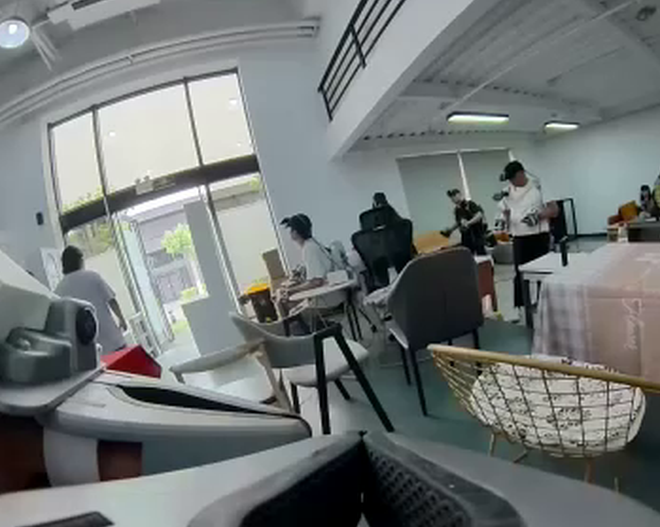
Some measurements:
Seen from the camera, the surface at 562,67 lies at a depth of 2.54 m.
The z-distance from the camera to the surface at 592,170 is 4.04 m.
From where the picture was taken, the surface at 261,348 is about 1.11 m away.
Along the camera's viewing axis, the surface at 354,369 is 1.15 m out.
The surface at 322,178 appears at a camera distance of 4.55 m.
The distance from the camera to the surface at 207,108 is 4.39 m.
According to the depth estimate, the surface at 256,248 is 4.71 m from the camera.
